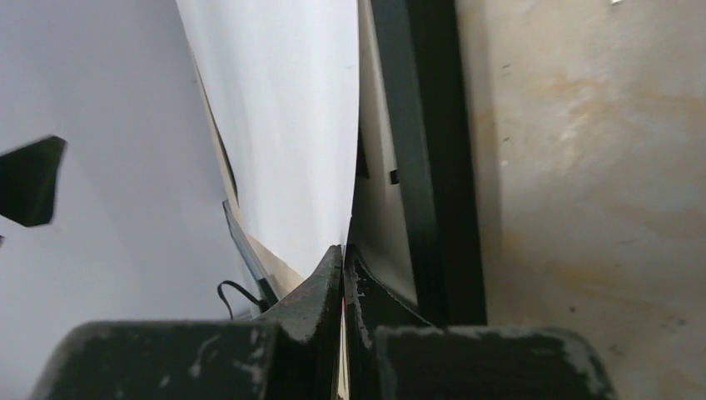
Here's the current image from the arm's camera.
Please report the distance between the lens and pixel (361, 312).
Estimated at 82 millimetres.
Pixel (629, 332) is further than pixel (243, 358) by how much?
Pixel (629, 332) is 42 millimetres farther back.
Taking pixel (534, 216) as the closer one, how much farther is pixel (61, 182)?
Just about 416 millimetres.
